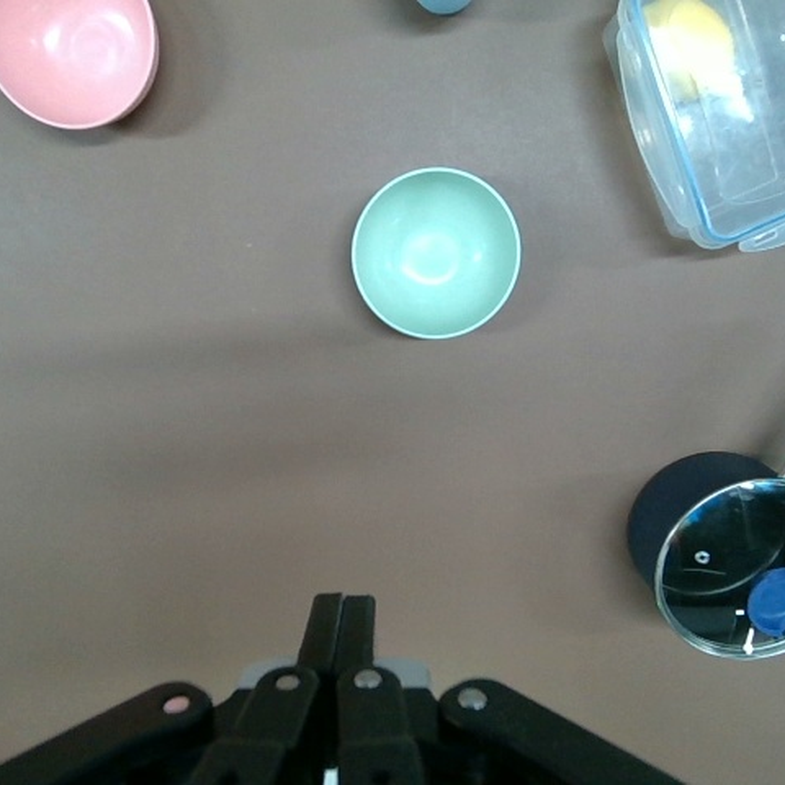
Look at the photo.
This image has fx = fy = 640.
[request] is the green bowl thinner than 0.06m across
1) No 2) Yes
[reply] 1
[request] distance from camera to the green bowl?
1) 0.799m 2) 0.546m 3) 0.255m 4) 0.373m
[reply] 2
